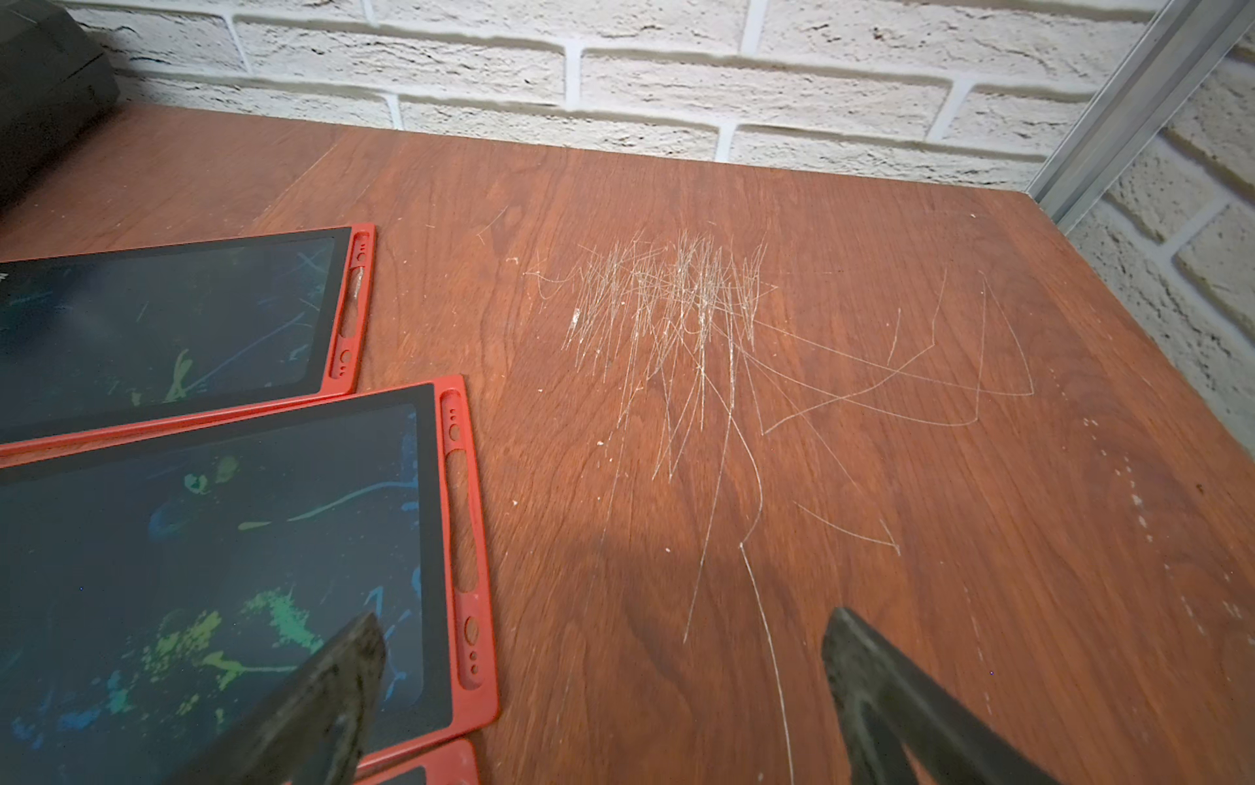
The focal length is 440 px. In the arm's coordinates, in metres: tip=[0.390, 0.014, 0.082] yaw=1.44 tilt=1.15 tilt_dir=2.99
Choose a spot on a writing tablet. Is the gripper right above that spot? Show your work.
Writing tablet: pixel (193, 551)
Going straight down, the gripper lands at: (603, 689)
Offset right in the image ≈ -0.158 m
Offset up in the image ≈ 0.040 m
Image right, in the arm's axes = (cos(yaw), sin(yaw)) = (cos(1.44), sin(1.44)) = (0.130, 0.991)
Image up, in the arm's axes = (-sin(yaw), cos(yaw)) = (-0.991, 0.130)
Move = offset right × image right + offset up × image up = -0.158 × (0.130, 0.991) + 0.040 × (-0.991, 0.130) = (-0.060, -0.151) m
New position = tip + move = (0.390, 0.014) + (-0.060, -0.151) = (0.330, -0.137) m
Length of the move = √((-0.060)² + (-0.151)²) = 0.162 m
Lined up (within 0.02 m)? 0.162 ≥ 0.02, so no
